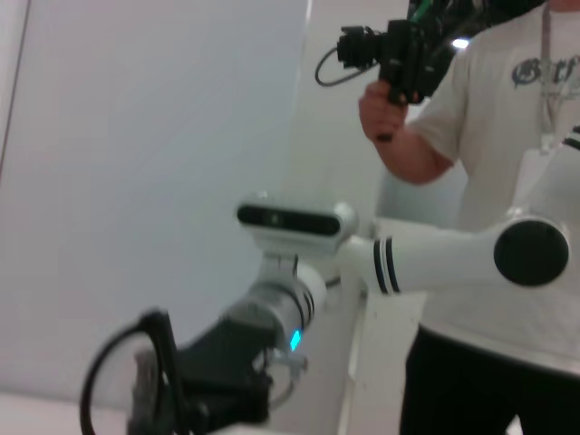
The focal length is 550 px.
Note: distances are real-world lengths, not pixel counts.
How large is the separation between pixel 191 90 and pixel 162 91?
0.133ft

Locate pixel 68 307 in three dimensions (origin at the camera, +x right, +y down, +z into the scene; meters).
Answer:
(-0.304, 0.123, 0.781)

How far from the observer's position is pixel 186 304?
0.79 metres

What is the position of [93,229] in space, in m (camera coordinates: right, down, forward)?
(-0.269, 0.013, 0.780)

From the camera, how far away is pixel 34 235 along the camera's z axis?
77.7 cm

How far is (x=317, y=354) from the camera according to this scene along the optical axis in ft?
5.94

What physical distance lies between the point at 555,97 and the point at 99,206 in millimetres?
748

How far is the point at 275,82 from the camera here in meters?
0.79

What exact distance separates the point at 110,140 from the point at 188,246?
18.3 cm

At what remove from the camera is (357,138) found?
1727mm

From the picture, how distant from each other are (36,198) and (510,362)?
2.430 ft

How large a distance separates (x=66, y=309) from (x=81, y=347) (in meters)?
0.06

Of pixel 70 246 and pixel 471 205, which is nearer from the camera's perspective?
pixel 70 246

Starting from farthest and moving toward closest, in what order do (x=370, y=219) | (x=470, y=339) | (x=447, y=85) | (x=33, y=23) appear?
(x=370, y=219), (x=447, y=85), (x=470, y=339), (x=33, y=23)

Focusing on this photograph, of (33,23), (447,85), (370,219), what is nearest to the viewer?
(33,23)

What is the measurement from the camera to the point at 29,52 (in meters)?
0.77

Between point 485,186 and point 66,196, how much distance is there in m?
0.69

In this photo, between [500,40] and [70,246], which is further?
[500,40]

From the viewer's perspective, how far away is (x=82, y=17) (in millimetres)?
773

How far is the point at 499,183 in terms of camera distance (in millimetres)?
950

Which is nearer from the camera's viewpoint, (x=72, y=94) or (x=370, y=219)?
(x=72, y=94)

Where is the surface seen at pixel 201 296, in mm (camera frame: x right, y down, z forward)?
(-119, 110, 791)

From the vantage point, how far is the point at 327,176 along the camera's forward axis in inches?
67.67
